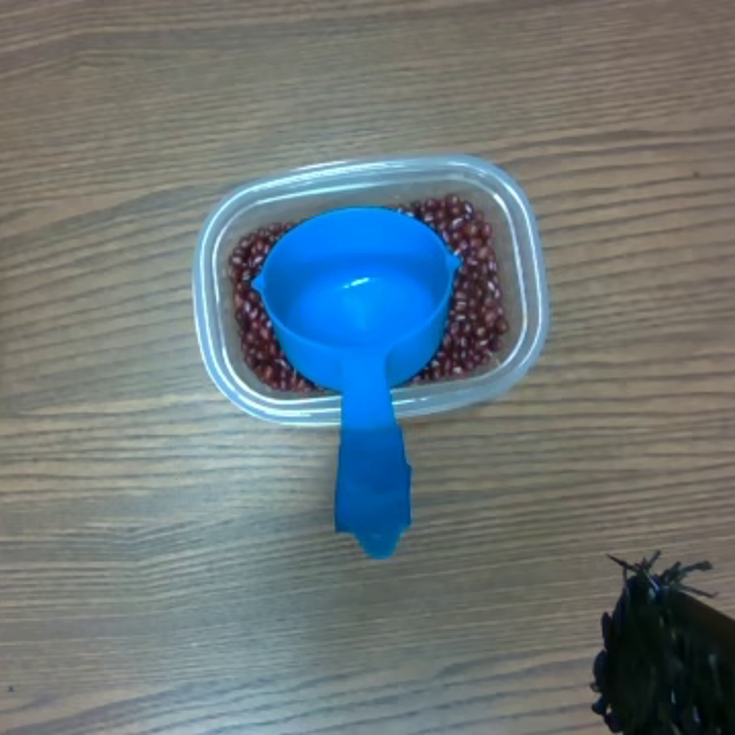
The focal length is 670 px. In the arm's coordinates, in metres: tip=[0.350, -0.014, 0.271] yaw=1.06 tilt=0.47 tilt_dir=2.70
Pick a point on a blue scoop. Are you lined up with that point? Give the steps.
Blue scoop: at (356, 276)
Spot straight below the gripper: (314, 445)
Gap right in the picture ~ 0.022 m
Gap up in the picture ~ 0.088 m
Picture right, in the arm's axes = (cos(yaw), sin(yaw)) = (cos(1.06), sin(1.06)) = (0.489, 0.872)
Picture up, in the arm's axes = (-sin(yaw), cos(yaw)) = (-0.872, 0.489)
Move = gap right * picture right + gap up * picture up = 0.022 * (0.489, 0.872) + 0.088 * (-0.872, 0.489) = (-0.066, 0.062) m
Goal = tip + move = (0.350, -0.014) + (-0.066, 0.062) = (0.284, 0.048) m
Distance to move = sqrt((-0.066)**2 + 0.062**2) = 0.091 m
Lined up (within 0.02 m)? 0.091 >= 0.02, so no
